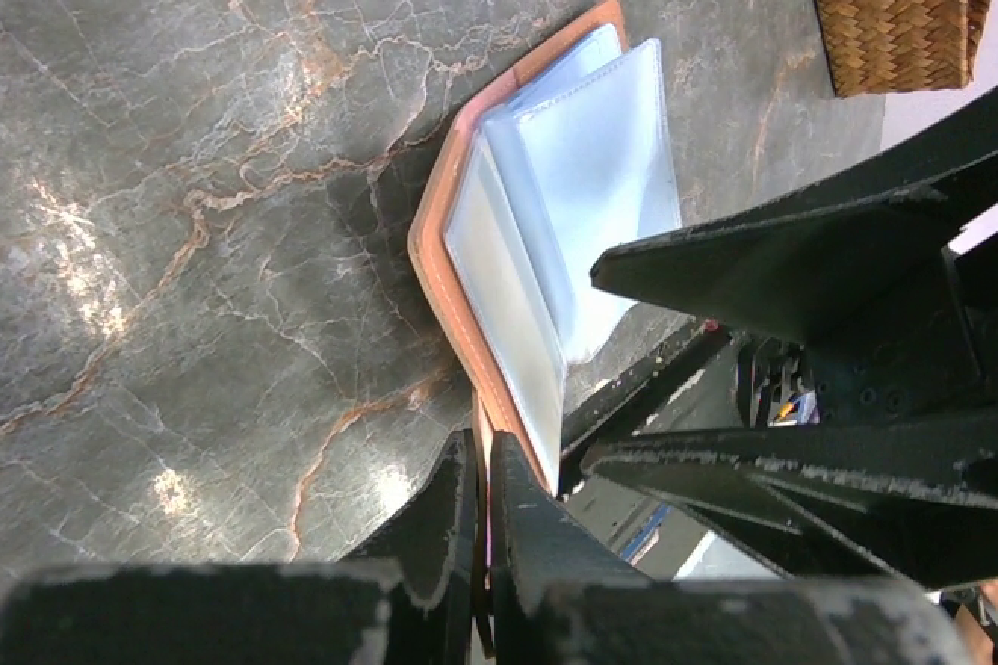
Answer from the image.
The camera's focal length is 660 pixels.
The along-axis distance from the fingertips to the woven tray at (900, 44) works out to 0.331 meters.
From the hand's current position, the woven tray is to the right.
